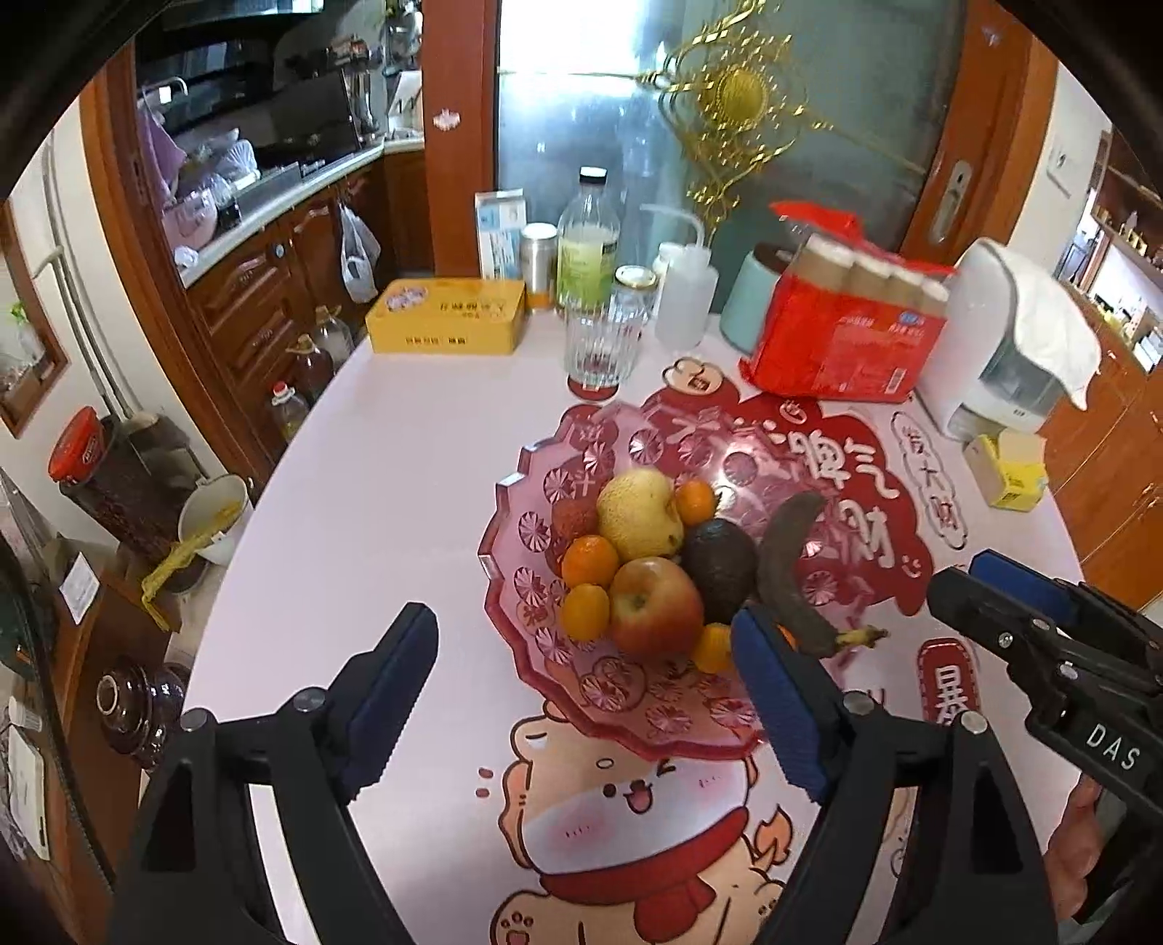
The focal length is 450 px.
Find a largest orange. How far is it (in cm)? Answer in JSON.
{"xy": [591, 559], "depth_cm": 29.2}
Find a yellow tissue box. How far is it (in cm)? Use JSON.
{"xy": [418, 316], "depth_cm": 45.9}
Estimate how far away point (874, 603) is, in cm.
33.9
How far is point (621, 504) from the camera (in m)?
0.304
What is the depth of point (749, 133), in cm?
39.6
